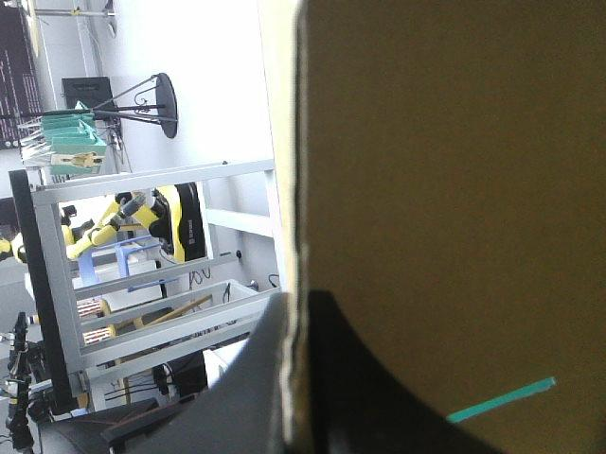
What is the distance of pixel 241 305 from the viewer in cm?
212.6

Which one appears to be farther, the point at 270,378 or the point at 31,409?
the point at 31,409

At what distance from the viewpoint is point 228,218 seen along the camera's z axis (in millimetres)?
3104

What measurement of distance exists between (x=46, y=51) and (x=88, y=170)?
1.87m

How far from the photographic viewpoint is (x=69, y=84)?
456.9cm

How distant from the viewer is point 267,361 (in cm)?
8.4

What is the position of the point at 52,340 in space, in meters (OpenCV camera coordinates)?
(-0.762, 0.425, 1.462)

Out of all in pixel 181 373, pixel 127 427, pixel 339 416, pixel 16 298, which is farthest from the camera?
pixel 16 298

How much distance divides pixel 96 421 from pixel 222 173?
1.09 meters

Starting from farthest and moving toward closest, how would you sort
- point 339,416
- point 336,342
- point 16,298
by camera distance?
point 16,298 → point 336,342 → point 339,416

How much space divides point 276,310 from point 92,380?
5.824ft

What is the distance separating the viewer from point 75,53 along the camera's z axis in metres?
4.72

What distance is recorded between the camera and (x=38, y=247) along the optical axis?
56.23 inches

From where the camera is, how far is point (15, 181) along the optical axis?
1.39 metres

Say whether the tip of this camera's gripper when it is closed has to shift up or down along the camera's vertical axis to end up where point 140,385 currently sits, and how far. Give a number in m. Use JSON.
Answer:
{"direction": "down", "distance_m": 0.761}

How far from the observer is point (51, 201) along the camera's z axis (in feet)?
5.03

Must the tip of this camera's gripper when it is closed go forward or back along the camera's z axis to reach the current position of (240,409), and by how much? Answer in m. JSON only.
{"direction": "back", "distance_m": 0.051}

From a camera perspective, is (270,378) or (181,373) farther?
(181,373)

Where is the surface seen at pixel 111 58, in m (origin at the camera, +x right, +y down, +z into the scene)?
(-1.959, -1.523, 4.922)

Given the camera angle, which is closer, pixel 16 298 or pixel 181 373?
pixel 181 373

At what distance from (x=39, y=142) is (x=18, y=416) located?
2292 millimetres

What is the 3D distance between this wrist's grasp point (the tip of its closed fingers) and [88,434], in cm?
150.0

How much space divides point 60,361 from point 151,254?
8.568ft

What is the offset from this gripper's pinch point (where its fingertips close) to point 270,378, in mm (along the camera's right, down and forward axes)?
(-6, -3, -42)

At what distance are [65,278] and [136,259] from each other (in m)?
2.54

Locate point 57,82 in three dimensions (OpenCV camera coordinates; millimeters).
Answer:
(-2360, -1185, 4616)

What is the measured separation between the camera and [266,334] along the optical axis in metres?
0.09
